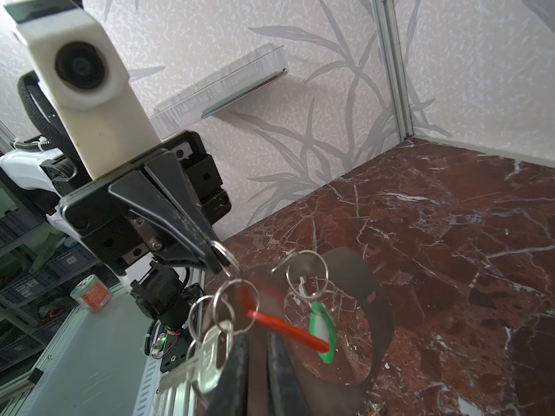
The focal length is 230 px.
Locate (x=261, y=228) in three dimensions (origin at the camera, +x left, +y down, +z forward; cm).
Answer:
(5.2, 5.9, 69.8)

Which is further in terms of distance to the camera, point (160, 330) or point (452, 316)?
point (160, 330)

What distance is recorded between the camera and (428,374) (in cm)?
29.1

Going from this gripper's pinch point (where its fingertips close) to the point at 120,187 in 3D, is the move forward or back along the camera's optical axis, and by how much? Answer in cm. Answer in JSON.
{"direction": "forward", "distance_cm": 3.5}

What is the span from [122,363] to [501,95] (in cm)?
96.1

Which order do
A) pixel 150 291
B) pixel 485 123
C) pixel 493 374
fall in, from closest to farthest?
pixel 493 374
pixel 150 291
pixel 485 123

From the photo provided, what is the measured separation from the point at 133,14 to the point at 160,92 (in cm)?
16.5

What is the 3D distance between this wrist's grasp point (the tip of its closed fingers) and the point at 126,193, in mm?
101

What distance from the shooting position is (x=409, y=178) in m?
0.60

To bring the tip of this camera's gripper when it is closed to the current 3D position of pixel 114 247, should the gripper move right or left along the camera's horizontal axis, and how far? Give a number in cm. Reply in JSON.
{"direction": "left", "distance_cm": 10.1}

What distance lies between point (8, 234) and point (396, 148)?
2.74 meters

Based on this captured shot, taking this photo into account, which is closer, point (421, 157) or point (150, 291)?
point (150, 291)

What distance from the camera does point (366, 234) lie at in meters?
0.51

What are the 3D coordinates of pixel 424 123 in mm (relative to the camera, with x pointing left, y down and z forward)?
(-424, -231, 736)

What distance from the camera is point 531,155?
50.5cm

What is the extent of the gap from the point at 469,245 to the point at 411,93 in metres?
0.49

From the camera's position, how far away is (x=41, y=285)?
185.5 cm

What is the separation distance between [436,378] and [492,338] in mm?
80

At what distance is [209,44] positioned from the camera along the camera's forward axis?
59.8 cm

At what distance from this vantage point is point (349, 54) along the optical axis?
68.9 centimetres

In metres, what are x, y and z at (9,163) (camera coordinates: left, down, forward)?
(0.370, -0.058, 0.287)

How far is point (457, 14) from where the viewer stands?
1.704ft

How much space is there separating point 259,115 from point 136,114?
0.59m

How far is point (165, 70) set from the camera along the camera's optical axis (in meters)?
0.59

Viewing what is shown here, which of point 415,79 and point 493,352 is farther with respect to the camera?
point 415,79

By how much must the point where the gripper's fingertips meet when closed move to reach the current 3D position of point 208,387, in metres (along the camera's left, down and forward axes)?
(0.022, 0.028, 0.014)

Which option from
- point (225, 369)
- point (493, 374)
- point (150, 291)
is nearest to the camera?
point (225, 369)
